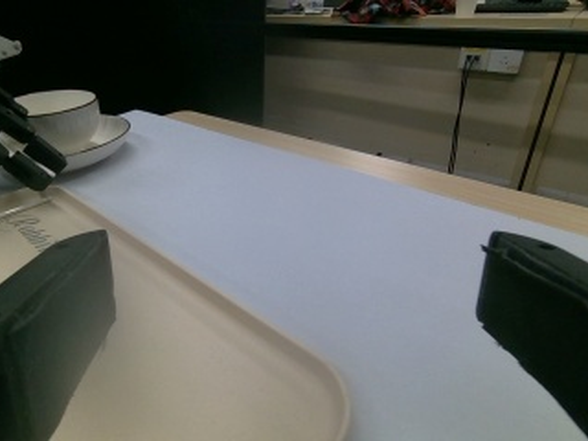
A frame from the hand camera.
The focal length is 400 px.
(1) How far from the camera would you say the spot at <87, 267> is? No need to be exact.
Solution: It's 3 in away.
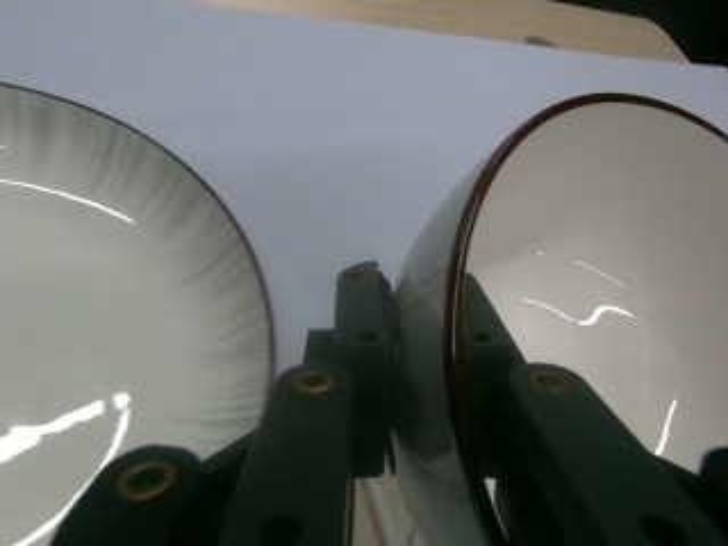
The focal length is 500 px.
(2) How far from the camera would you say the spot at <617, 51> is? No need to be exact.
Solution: It's 20 in away.
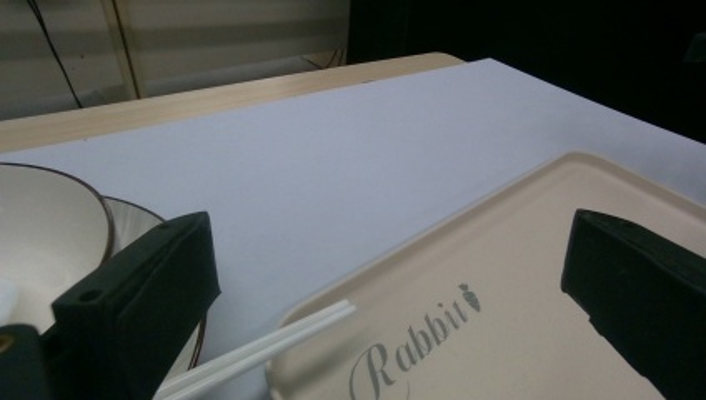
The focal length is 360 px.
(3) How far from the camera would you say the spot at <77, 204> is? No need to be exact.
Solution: It's 6 in away.
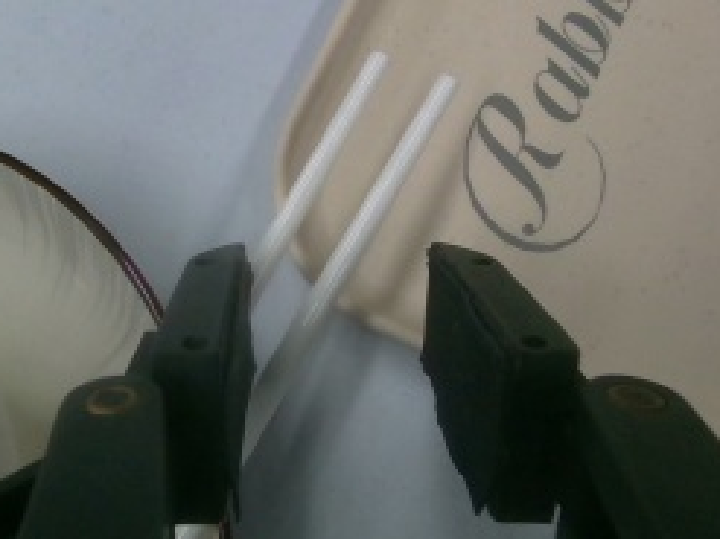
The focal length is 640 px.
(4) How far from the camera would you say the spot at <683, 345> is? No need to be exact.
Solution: It's 5 in away.
